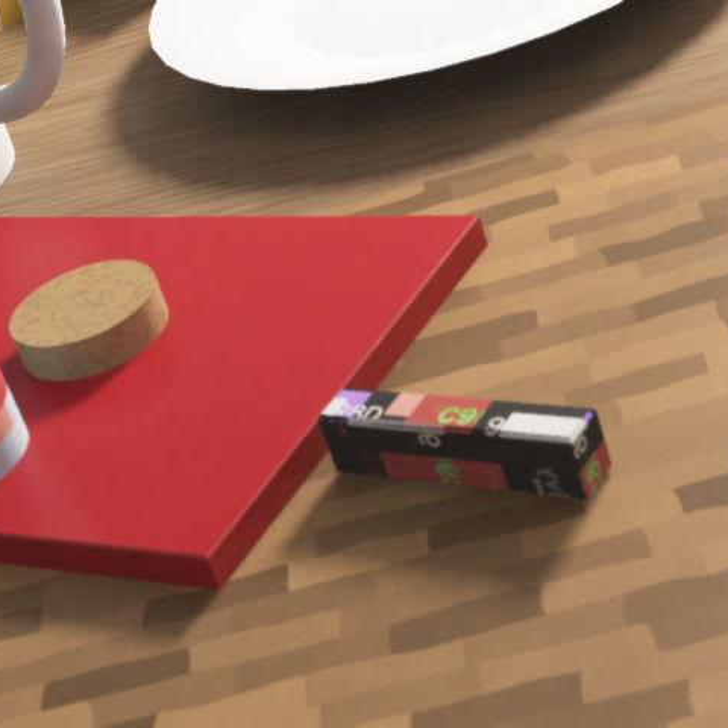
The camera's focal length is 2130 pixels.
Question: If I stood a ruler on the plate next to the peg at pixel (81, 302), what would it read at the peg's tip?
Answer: Around 0.9 centimetres

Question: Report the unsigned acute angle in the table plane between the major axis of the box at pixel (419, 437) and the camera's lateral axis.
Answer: Around 31 deg

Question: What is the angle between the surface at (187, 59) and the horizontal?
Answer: Around 13 deg

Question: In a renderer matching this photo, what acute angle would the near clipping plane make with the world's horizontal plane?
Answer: Around 60 deg

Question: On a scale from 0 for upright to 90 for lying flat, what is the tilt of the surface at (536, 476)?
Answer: Around 0 deg

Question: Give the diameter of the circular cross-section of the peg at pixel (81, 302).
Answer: Around 3.5 centimetres

